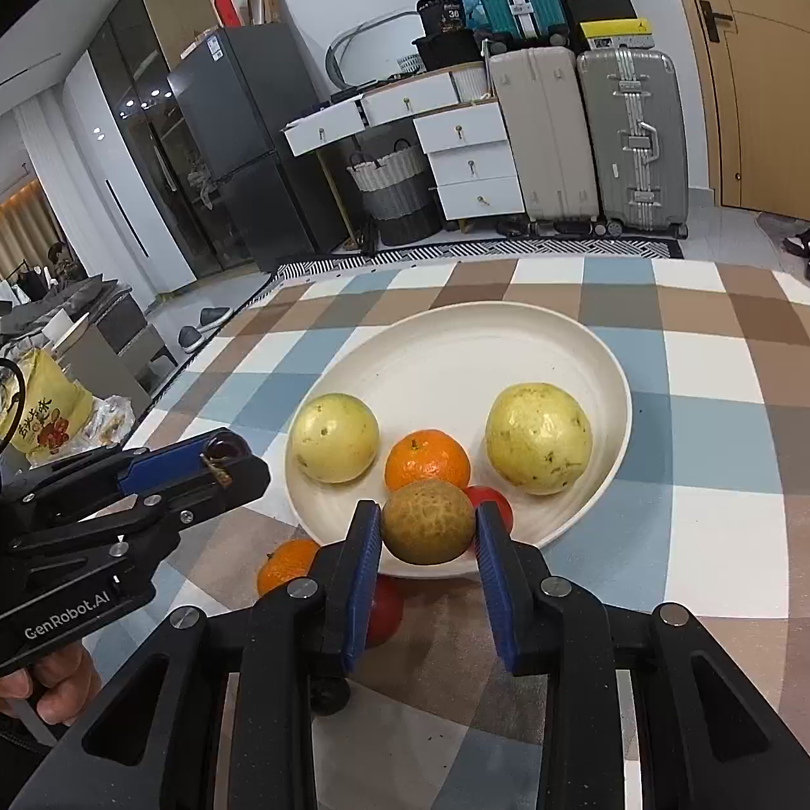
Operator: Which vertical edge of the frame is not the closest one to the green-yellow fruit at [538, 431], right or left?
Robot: left
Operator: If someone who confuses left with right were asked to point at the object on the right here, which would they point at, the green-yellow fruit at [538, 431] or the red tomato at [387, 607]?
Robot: the red tomato
